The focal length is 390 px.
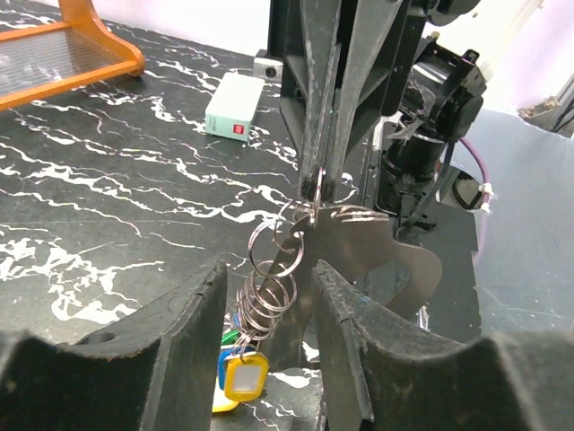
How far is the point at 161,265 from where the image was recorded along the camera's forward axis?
334 mm

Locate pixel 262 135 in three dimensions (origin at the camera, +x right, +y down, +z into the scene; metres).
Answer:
(-0.032, -0.104, 0.502)

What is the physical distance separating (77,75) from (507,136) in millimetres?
632

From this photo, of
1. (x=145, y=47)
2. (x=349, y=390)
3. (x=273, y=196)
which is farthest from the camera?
(x=145, y=47)

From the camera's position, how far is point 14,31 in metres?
0.55

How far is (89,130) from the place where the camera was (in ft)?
1.48

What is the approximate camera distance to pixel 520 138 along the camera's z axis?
619 millimetres

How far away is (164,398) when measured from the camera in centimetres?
6.3

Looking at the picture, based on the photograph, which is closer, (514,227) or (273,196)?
(273,196)

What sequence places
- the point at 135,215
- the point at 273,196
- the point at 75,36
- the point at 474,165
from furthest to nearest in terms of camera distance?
the point at 75,36
the point at 474,165
the point at 273,196
the point at 135,215

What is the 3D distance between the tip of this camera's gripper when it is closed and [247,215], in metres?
0.25

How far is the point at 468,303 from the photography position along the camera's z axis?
36.0 centimetres

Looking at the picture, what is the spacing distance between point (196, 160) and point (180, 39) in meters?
0.35

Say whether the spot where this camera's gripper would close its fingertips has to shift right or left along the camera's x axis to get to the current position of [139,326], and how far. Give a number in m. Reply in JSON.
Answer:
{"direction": "left", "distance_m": 0.024}

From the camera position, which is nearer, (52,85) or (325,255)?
(325,255)

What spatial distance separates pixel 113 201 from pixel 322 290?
1.056 feet

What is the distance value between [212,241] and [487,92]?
1.904ft

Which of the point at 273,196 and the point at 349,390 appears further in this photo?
the point at 273,196

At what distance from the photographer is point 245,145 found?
1.577ft

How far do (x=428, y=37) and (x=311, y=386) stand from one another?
34.2 centimetres

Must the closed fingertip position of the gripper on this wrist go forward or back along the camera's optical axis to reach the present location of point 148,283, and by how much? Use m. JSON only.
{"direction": "forward", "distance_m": 0.170}

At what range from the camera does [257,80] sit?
0.54 meters

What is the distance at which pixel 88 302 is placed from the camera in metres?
0.30

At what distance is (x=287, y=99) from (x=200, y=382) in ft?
0.47

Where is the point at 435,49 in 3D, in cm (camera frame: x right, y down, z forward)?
(14.7, -16.4, 38.9)

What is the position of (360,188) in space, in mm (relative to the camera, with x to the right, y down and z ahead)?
(86, -32, 459)

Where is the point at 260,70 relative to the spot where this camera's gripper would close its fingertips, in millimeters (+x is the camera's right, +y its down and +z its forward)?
(-6, -95, 54)
